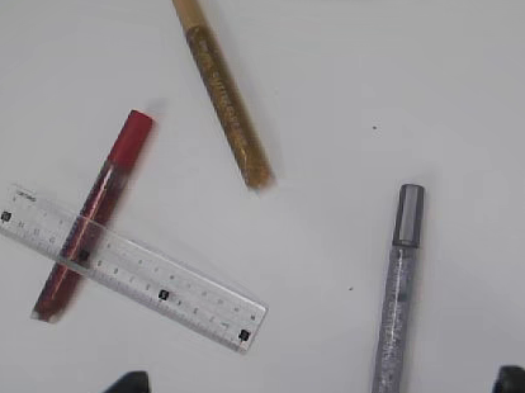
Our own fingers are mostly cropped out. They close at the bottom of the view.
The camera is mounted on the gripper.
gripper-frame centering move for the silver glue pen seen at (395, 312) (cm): 4.2 to the right / 8.2 down
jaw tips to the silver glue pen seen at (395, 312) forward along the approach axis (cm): 17.2
